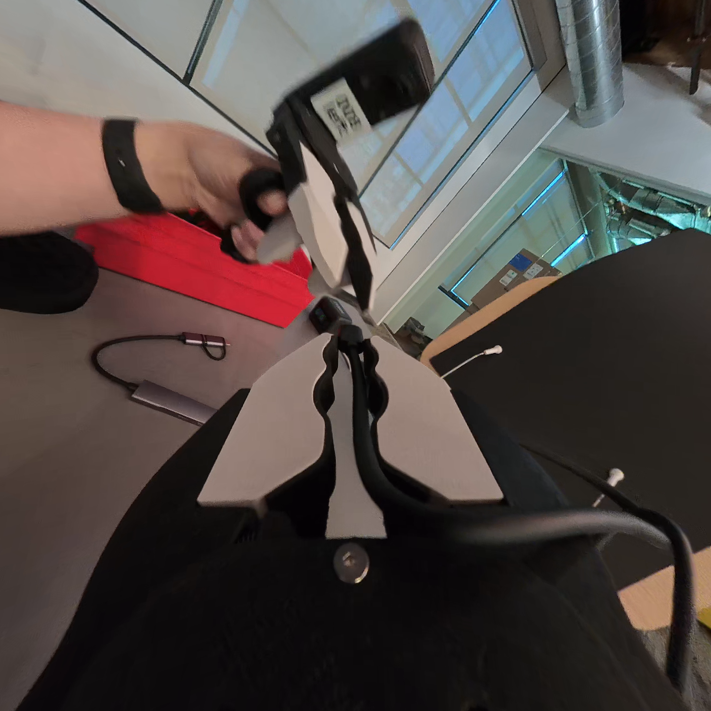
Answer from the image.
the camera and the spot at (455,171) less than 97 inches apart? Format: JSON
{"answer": false}
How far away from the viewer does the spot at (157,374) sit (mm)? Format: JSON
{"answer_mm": 297}
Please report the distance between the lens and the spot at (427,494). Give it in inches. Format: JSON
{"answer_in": 2.6}
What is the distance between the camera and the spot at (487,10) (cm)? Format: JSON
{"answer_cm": 236.2}
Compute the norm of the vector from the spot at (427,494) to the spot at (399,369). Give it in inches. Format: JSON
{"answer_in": 1.8}
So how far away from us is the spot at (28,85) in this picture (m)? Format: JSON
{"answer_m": 1.717}
